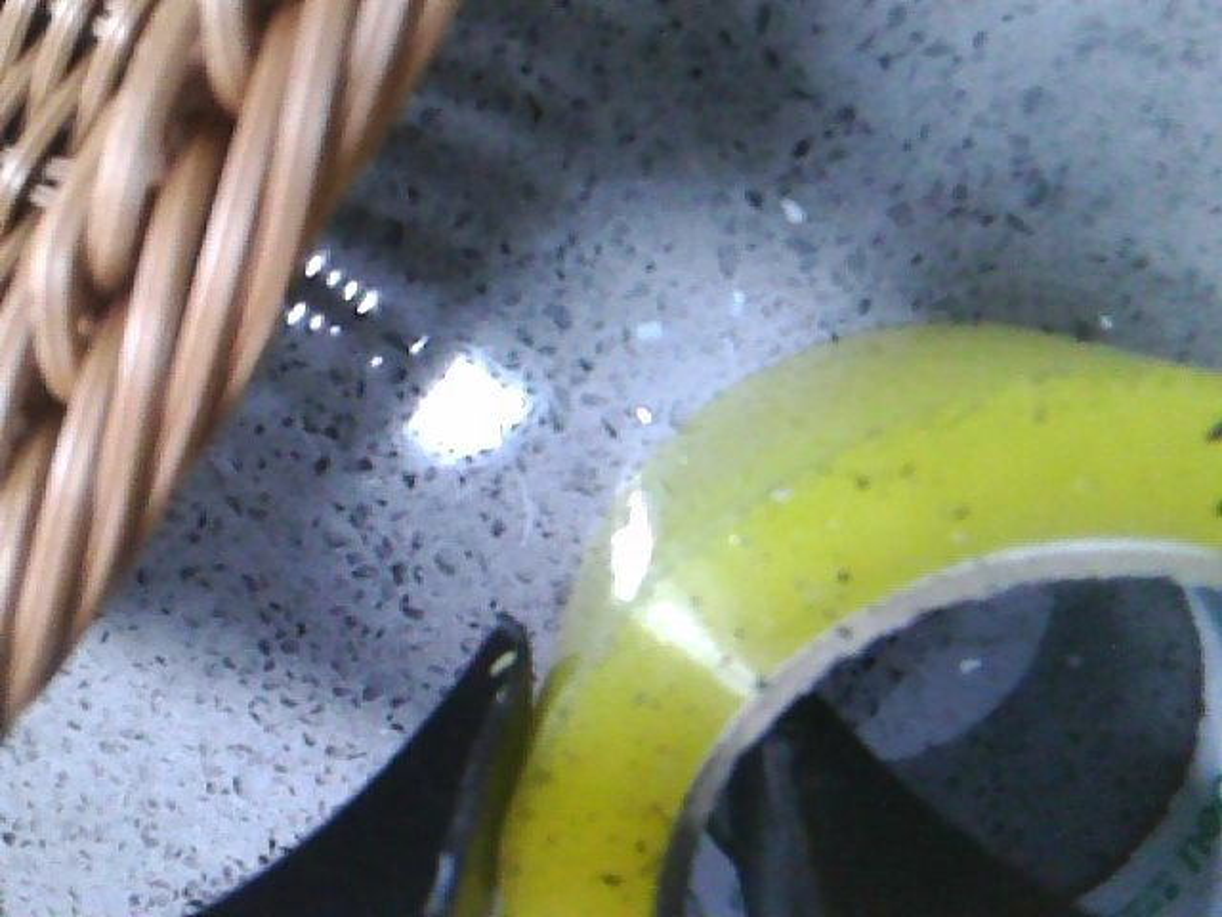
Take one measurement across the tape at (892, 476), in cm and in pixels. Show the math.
Real size ~ 6.6 cm
Opposite edges: (530, 755), (1186, 367)
Size in the image = sqrt((1186 - 530)**2 + (755 - 367)**2) = 762 px
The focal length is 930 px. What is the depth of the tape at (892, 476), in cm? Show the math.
Distance = focal length * real size / size in the image = 930 * 6.6 / 762 = 8.1 cm
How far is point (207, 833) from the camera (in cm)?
14.3
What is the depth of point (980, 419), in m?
0.076
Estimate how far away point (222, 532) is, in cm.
13.4
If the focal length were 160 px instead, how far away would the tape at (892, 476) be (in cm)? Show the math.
Distance = focal length * real size / size in the image = 160 * 6.6 / 762 = 1.4 cm
